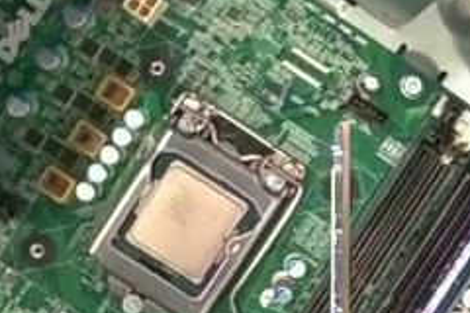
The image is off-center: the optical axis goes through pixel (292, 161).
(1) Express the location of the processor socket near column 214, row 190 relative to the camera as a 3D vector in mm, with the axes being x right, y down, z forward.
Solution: [-27, 10, 264]
